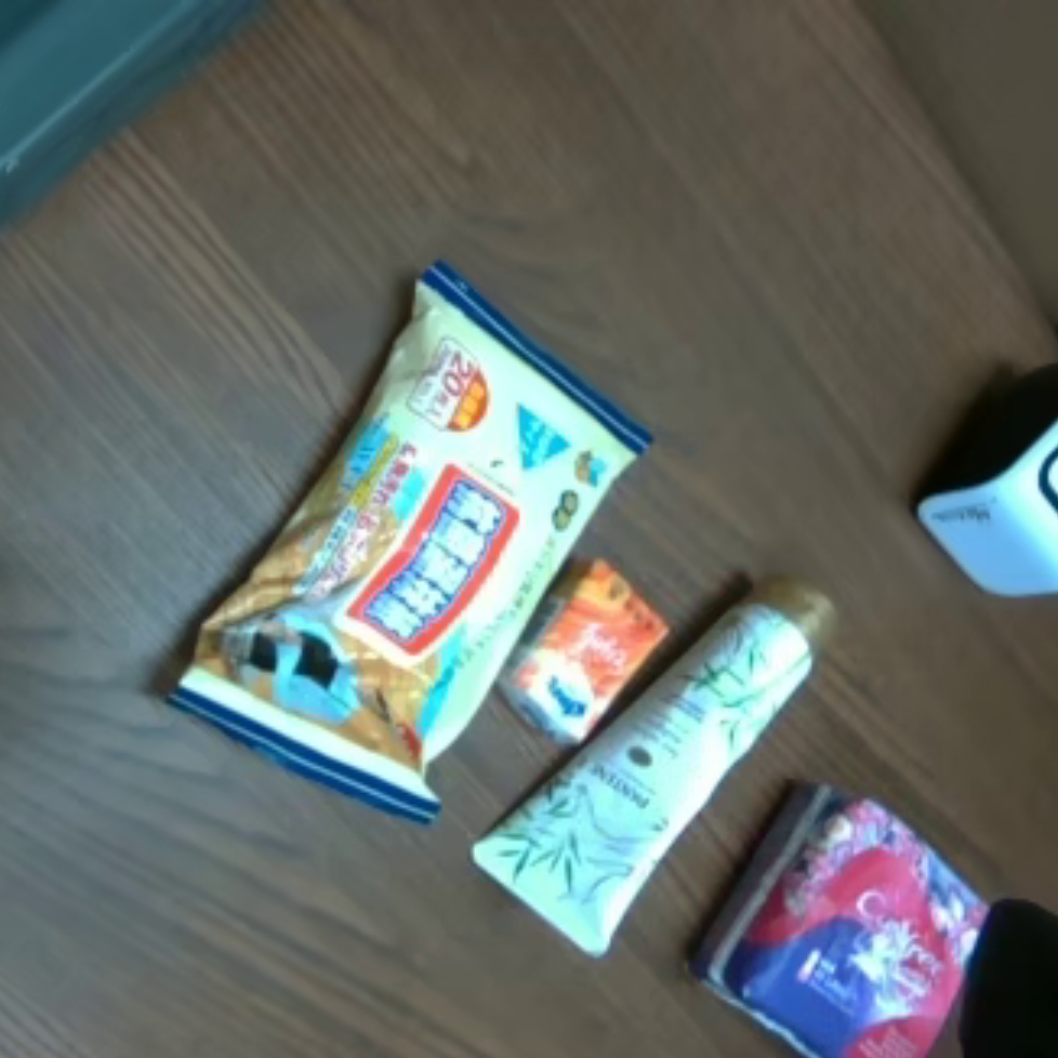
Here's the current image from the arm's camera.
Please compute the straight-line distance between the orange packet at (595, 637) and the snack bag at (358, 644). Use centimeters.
11.5 centimeters

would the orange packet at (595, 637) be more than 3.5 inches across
Nope

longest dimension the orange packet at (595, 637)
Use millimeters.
It measures roughly 81 millimeters.

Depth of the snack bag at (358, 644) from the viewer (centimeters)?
The camera is 46.3 centimeters from the snack bag at (358, 644).

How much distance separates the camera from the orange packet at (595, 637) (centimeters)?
Estimated at 49.7 centimeters.

